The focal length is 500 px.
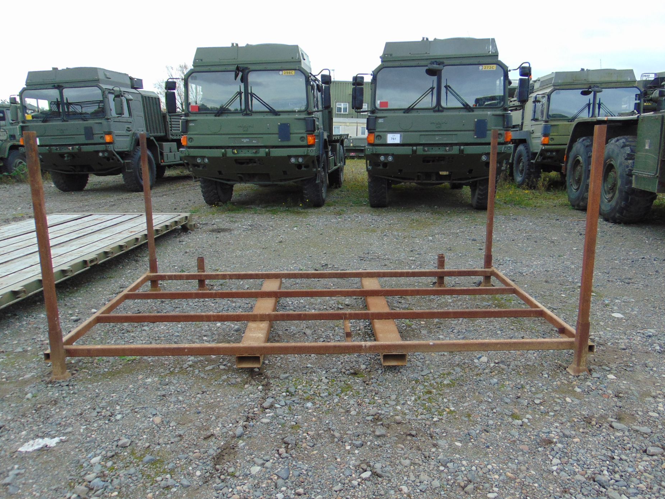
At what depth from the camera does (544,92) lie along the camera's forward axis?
1081 cm

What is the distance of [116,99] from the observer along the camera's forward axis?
10.4m

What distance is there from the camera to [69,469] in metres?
2.06

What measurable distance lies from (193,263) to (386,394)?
332cm

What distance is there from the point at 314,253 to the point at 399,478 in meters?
3.86

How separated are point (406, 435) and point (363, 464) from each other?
288 mm

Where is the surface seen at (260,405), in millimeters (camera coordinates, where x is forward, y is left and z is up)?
(2523, 363, -783)

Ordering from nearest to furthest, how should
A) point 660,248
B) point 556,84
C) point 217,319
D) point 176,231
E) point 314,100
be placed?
point 217,319
point 660,248
point 176,231
point 314,100
point 556,84

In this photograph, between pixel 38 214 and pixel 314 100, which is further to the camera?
pixel 314 100

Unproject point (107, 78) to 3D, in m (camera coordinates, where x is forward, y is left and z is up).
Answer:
(10.74, 4.83, 3.67)

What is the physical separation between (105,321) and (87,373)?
448 millimetres

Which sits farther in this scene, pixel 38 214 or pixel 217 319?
pixel 217 319

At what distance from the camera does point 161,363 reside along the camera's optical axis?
299 centimetres

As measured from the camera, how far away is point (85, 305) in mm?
4066

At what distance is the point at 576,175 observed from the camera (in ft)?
27.9

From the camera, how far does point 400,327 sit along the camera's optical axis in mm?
3583

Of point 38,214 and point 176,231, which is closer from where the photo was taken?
point 38,214

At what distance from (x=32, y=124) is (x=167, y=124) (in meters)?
3.65

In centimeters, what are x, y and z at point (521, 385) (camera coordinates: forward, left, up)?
(270, -101, -73)

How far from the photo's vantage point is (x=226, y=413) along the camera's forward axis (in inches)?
96.7

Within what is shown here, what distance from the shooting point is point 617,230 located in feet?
21.9

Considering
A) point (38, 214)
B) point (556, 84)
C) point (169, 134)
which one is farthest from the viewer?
point (169, 134)

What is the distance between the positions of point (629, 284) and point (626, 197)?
2.81 meters
